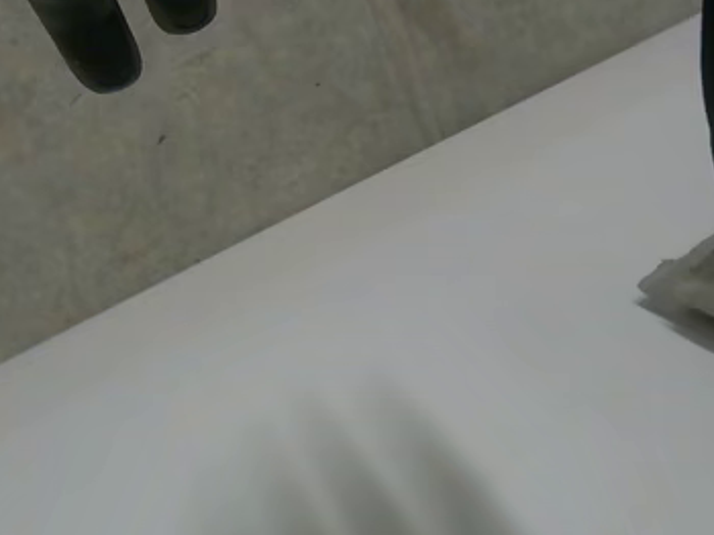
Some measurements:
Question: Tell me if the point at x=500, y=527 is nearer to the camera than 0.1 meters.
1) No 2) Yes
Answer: 1)

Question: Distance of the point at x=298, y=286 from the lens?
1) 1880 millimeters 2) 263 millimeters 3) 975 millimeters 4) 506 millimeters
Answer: 4)

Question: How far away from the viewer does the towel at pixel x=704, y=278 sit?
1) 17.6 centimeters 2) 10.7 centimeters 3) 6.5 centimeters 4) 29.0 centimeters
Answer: 4)

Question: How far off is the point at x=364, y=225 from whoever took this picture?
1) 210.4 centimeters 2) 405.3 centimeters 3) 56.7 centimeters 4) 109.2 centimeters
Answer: 3)

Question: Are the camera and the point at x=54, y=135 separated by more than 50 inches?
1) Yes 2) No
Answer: 2)

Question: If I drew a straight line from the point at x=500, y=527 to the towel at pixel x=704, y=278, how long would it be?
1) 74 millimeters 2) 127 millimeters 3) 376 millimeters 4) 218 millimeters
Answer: 2)

